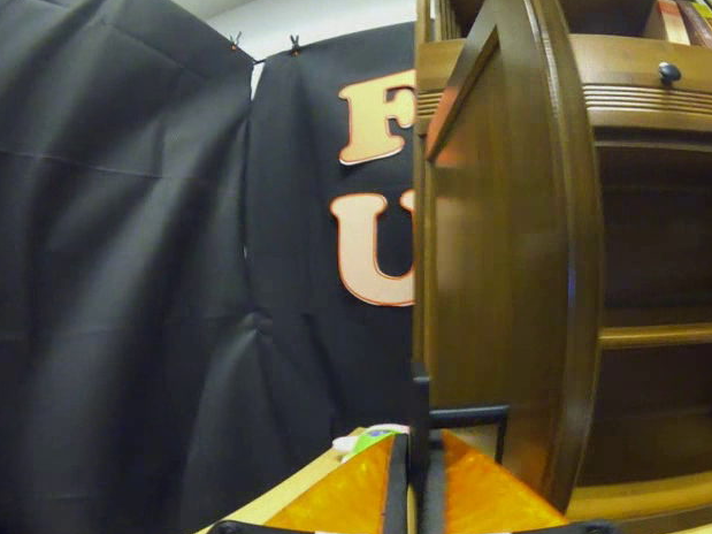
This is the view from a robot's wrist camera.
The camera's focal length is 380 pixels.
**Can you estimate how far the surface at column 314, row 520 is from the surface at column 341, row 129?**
1045mm

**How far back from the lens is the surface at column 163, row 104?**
780mm

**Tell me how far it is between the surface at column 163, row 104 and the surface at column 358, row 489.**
1020mm

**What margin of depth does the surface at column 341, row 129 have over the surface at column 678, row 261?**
480mm

